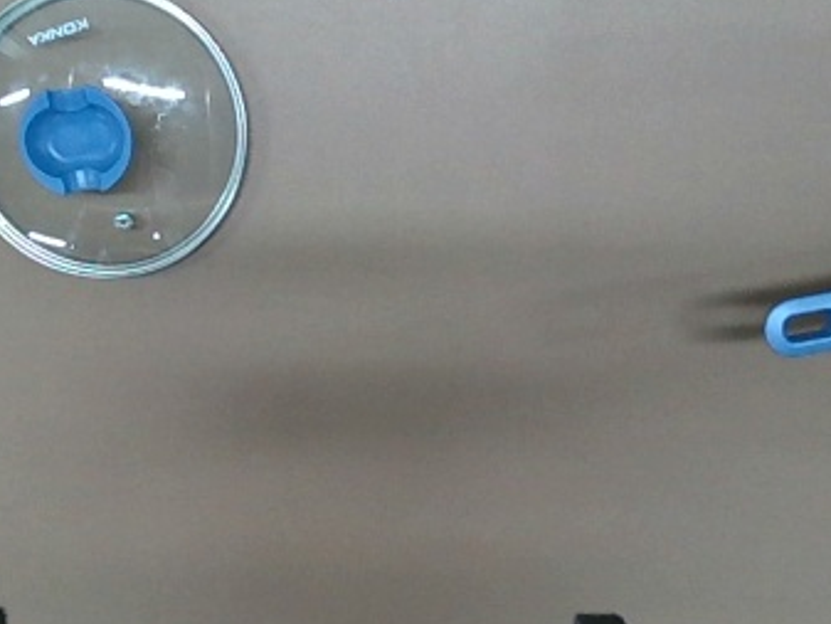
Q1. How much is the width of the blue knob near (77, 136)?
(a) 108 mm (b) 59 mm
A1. (b)

